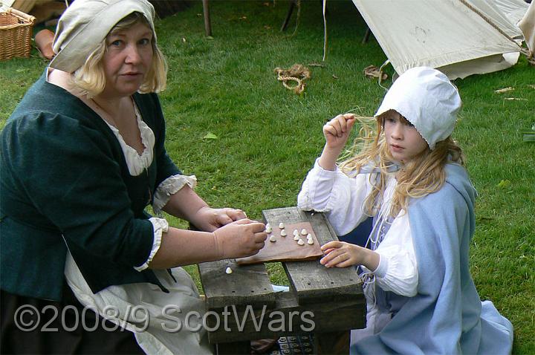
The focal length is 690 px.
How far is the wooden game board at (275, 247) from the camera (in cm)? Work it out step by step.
Edges: (235, 259), (322, 253)
True size: about 30.8 cm
Apparent size = sqrt((322 - 235)^2 + (259 - 253)^2) = 87 px
Distance from the camera = focal length * true size / apparent size = 690 * 30.8 / 87 = 244.3 cm
